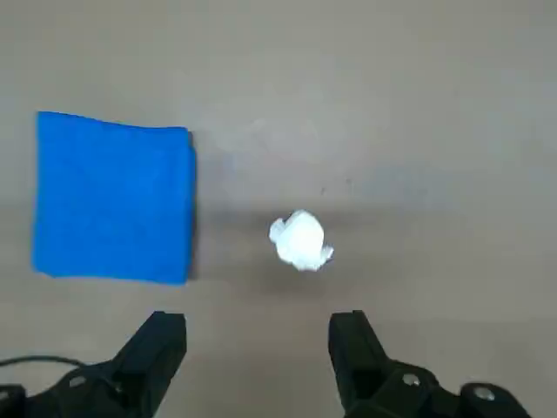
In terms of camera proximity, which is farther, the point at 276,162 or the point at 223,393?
the point at 223,393

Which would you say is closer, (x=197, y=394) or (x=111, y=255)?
(x=111, y=255)

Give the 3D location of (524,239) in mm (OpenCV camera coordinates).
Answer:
(312, 34, 428)

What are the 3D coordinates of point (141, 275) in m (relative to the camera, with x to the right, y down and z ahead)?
(-0.163, 0.073, 0.391)

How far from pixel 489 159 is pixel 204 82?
14.26 inches

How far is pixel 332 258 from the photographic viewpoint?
1.404 feet

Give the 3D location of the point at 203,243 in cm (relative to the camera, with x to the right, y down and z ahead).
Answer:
(-9.8, 3.9, 42.4)

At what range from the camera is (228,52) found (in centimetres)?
39.6

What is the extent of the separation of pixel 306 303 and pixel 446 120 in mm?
286

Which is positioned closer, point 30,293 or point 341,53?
point 341,53

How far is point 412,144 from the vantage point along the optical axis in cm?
41.1

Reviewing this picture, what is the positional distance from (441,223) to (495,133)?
0.417 feet

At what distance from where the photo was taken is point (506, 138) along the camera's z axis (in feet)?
1.350

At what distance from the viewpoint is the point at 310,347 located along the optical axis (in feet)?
1.452

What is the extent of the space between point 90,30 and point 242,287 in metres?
0.357

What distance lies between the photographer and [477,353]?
1.464 feet

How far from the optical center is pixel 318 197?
16.47 inches

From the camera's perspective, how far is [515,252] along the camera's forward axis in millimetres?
430

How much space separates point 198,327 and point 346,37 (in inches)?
15.95

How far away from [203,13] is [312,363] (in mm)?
457

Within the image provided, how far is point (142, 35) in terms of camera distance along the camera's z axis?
39.3cm
